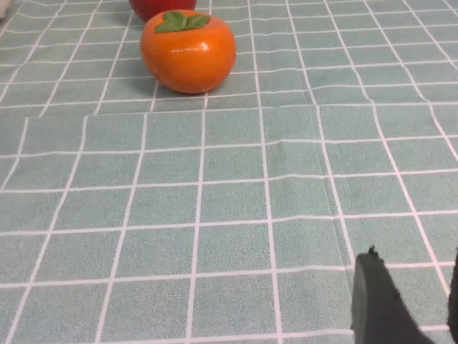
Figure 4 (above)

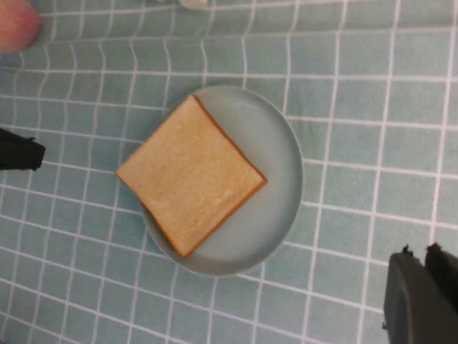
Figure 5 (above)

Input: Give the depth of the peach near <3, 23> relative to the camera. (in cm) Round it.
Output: I'd estimate 55 centimeters.
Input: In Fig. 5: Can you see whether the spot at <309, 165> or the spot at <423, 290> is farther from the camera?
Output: The spot at <309, 165> is further.
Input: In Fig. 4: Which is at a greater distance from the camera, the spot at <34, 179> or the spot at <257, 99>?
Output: The spot at <257, 99> is farther.
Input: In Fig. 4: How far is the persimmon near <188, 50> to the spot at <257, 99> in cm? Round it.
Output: approx 8 centimeters
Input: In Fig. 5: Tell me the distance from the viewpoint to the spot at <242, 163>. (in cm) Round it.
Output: About 39 centimeters.
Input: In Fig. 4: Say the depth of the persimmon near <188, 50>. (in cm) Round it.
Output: 36 centimeters or so.
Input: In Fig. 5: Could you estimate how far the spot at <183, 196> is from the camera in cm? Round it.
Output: I'd say 41 centimeters.
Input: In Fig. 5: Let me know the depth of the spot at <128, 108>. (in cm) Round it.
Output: Its depth is about 52 centimeters.
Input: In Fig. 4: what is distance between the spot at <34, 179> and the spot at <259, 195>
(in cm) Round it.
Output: It's about 17 centimeters.
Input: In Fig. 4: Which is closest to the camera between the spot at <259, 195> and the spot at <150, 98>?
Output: The spot at <259, 195>, it seems.
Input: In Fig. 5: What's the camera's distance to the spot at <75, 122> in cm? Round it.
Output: About 56 centimeters from the camera.
